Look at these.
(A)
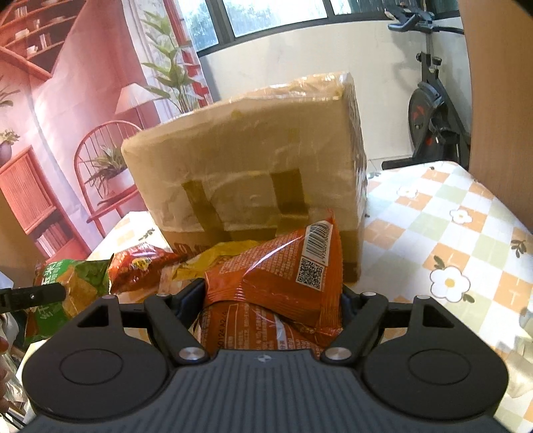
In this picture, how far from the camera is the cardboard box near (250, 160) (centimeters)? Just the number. 22.7
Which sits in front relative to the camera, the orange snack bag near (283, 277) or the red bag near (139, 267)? orange snack bag
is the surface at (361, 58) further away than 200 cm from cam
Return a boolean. False
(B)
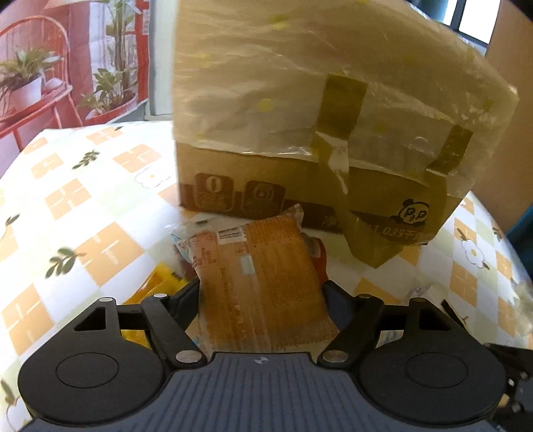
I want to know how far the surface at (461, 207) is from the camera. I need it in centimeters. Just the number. 34.6
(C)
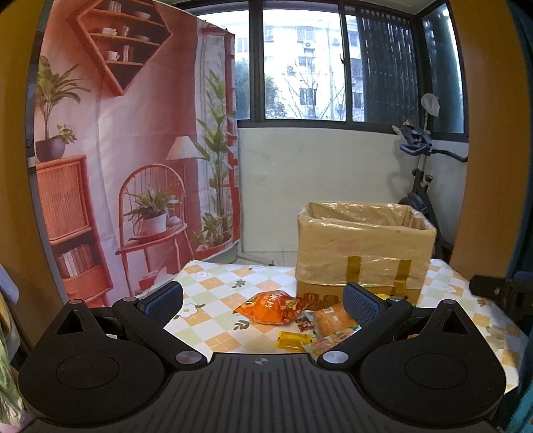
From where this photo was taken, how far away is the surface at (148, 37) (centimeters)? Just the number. 84.1
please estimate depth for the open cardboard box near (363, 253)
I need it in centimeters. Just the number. 42.5
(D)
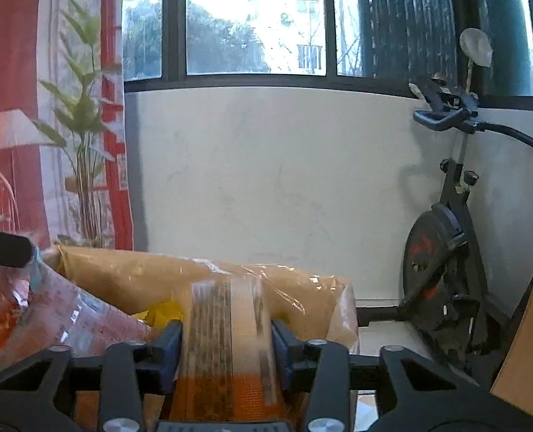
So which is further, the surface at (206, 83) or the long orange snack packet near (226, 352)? surface at (206, 83)
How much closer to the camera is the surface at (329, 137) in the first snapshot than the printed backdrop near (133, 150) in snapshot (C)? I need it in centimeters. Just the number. 76.1
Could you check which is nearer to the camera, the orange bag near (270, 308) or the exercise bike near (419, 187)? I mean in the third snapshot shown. orange bag
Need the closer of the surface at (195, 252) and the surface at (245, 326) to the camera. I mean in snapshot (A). surface at (245, 326)
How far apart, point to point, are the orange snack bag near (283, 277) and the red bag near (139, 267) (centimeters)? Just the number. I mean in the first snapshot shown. 29.4
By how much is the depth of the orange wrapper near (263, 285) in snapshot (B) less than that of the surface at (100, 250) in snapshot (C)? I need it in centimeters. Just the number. 73.6
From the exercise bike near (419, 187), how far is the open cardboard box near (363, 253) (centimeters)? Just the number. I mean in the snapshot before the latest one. 137.7
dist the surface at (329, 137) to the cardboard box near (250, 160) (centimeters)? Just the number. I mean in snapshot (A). 7.7
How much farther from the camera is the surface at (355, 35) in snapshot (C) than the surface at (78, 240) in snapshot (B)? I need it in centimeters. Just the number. 139.0
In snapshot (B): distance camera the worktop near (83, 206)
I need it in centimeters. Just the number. 22.0
